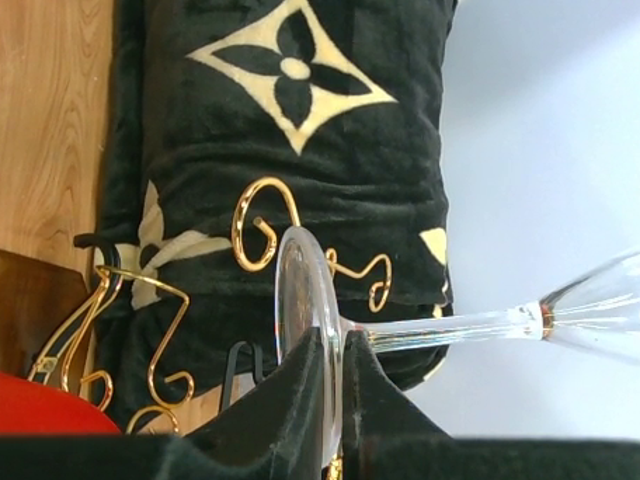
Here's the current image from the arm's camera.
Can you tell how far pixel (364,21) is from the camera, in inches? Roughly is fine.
20 inches
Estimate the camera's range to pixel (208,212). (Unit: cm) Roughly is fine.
49 centimeters
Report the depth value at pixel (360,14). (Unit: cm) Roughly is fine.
50 centimeters
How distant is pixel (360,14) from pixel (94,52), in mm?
252 millimeters
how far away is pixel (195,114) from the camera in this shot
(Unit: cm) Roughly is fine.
49 centimeters
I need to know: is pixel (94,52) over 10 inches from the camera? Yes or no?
yes
